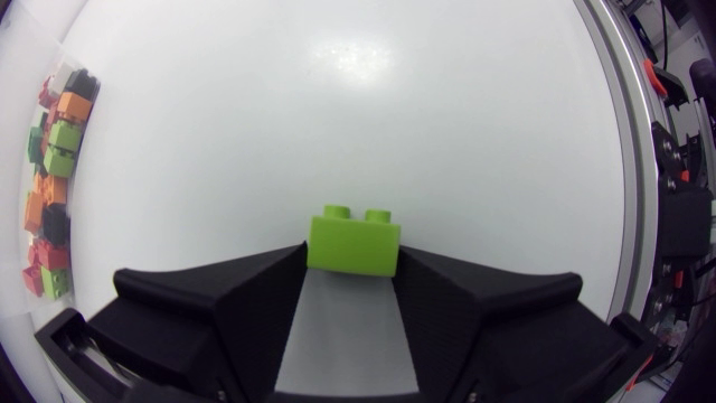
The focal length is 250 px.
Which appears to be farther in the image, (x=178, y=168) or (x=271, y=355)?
(x=178, y=168)

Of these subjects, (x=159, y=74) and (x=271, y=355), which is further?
(x=159, y=74)

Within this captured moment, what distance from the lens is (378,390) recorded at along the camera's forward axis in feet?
0.344

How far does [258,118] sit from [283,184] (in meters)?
0.040

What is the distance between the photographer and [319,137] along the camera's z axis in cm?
12.5

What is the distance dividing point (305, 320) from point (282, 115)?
0.349ft

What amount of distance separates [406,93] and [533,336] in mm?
122

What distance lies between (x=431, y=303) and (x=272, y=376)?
5.7 centimetres

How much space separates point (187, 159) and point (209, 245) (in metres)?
0.052

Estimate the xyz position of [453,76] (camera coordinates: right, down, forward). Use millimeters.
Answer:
(60, -60, 126)

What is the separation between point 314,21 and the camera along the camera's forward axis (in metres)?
0.136

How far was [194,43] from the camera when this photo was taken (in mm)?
141

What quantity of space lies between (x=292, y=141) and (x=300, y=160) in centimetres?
1.1

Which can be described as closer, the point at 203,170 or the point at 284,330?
the point at 284,330

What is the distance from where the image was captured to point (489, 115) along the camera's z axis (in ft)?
0.401

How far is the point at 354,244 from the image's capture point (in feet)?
0.294

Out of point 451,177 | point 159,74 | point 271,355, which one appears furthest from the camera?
point 159,74

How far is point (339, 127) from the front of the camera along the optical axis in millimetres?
125

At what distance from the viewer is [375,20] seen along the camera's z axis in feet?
0.440

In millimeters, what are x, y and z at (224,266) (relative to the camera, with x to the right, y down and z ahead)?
(-33, 23, 60)

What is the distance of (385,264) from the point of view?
0.293 feet

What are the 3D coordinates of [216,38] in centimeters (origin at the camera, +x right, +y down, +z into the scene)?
(-9.2, -10.1, 13.9)

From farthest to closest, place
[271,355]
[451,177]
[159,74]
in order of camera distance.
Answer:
[159,74]
[451,177]
[271,355]
